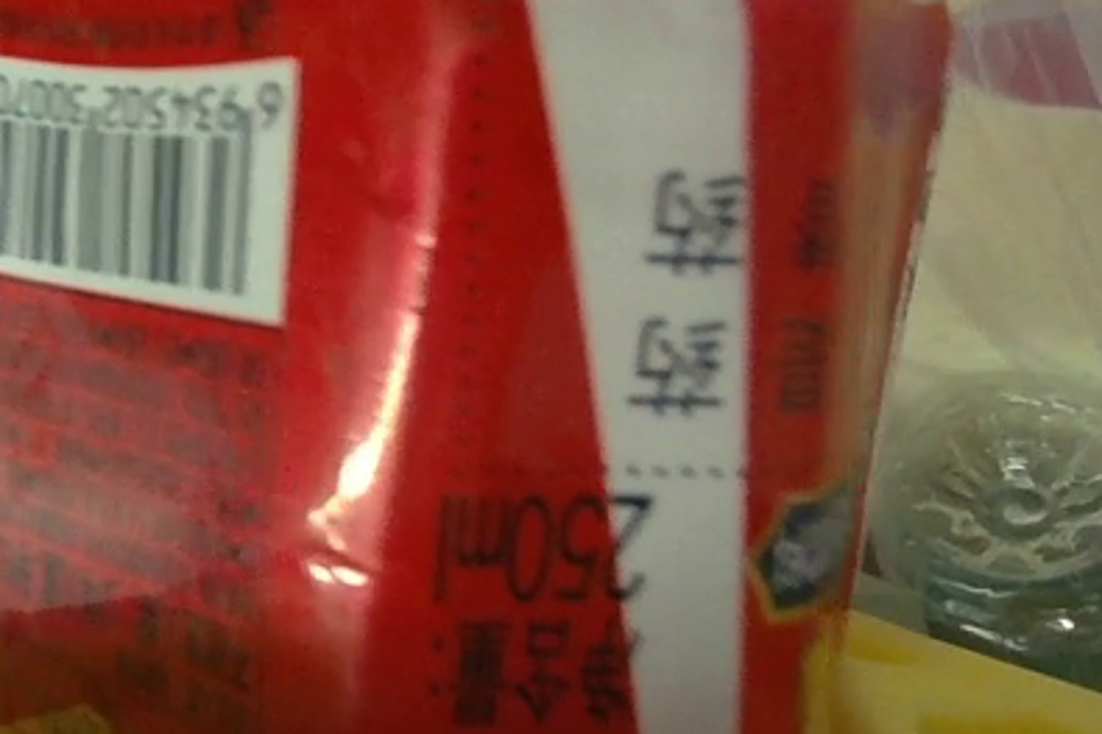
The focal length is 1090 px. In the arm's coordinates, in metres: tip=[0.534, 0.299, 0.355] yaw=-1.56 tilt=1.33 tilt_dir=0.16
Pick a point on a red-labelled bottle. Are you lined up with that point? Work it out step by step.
Red-labelled bottle: pixel (408, 408)
Spot straight below the gripper: (410, 664)
Gap right in the picture ≈ 0.025 m
Gap up in the picture ≈ -0.011 m (measured parallel to the ground, though from here the point appears above the landing spot)
Picture right, in the arm's axes = (cos(yaw), sin(yaw)) = (cos(-1.56), sin(-1.56)) = (0.011, -1.000)
Picture up, in the arm's axes = (-sin(yaw), cos(yaw)) = (1.000, 0.011)
Move = gap right * picture right + gap up * picture up = 0.025 * (0.011, -1.000) + (-0.011) * (1.000, 0.011) = (-0.011, -0.025) m
Goal = tip + move = (0.534, 0.299) + (-0.011, -0.025) = (0.523, 0.274) m
Length of the move = sqrt((-0.011)^2 + (-0.025)^2) = 0.027 m
Lined up (within 0.02 m)? 0.027 >= 0.02, so no
